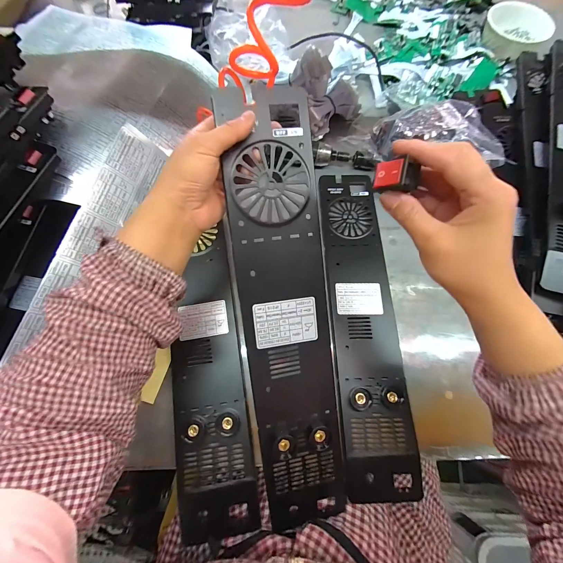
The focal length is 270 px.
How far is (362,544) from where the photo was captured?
313mm

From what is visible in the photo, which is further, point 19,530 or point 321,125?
point 321,125

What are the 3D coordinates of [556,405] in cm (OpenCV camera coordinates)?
(20.2, 9.2, 19.6)

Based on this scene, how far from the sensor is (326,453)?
0.321 metres

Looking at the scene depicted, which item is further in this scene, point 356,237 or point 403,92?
point 403,92

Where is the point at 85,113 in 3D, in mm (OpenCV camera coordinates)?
(-309, -264, 420)

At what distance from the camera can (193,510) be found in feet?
1.078

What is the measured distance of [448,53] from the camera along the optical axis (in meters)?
0.585

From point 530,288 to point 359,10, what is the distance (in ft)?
2.565

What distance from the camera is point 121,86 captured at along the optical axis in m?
0.445

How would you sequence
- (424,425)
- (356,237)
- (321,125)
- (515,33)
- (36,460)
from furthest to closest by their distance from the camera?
1. (515,33)
2. (321,125)
3. (356,237)
4. (424,425)
5. (36,460)

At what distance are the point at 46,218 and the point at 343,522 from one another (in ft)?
1.967

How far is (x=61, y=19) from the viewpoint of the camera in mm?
498

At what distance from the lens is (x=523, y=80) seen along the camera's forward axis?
491 millimetres

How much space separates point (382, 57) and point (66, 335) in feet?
2.581

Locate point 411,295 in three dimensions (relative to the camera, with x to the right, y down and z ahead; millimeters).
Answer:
(211, 22, 431)

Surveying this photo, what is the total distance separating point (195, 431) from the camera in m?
0.345

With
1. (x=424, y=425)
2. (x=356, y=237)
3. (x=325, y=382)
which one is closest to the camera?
(x=325, y=382)

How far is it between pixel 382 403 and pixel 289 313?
0.653 feet

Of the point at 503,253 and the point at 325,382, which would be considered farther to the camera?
the point at 325,382

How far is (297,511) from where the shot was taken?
329 millimetres

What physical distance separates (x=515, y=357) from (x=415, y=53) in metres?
0.714

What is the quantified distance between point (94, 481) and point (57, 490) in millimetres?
22
